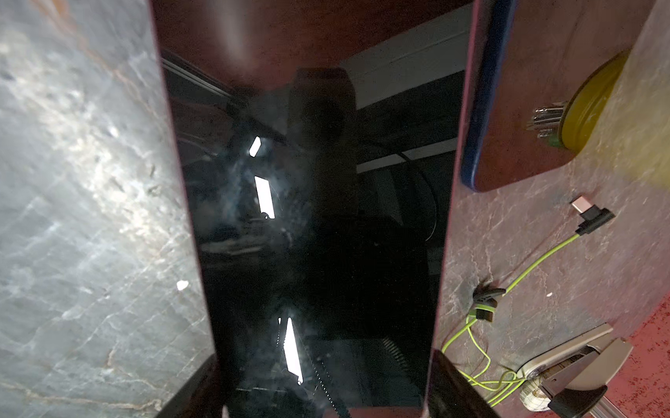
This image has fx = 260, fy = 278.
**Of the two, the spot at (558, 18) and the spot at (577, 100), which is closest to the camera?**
Should be the spot at (558, 18).

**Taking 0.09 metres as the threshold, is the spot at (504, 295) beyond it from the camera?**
Yes.

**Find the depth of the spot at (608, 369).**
It's about 0.330 metres away.

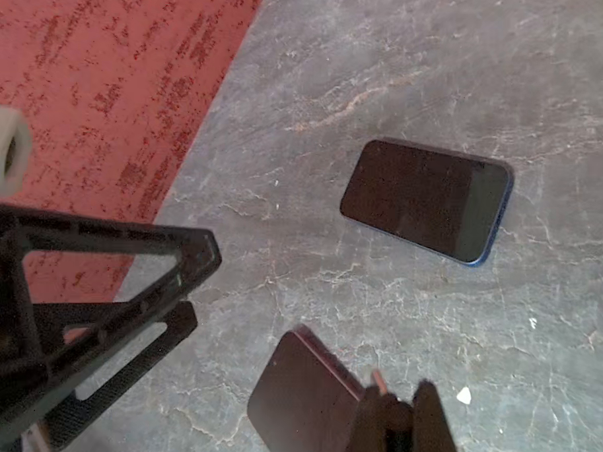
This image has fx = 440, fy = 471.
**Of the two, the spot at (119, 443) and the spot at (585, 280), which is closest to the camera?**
Should be the spot at (585, 280).

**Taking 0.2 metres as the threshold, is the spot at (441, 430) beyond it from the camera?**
No.

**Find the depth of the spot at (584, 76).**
It's about 0.272 metres away.

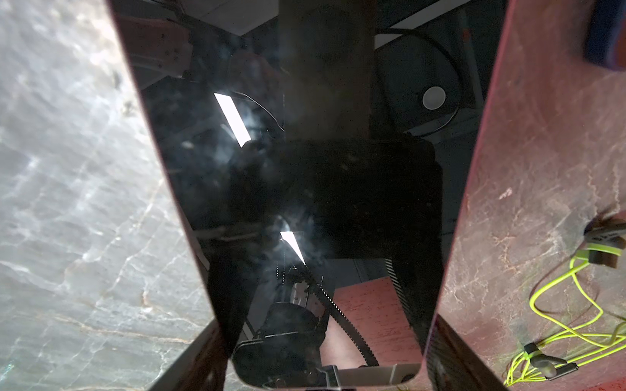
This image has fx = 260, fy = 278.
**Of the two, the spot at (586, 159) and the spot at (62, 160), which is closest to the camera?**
Should be the spot at (62, 160).

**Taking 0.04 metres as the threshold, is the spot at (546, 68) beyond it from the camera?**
Yes.

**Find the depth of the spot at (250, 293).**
It's about 0.087 metres away.

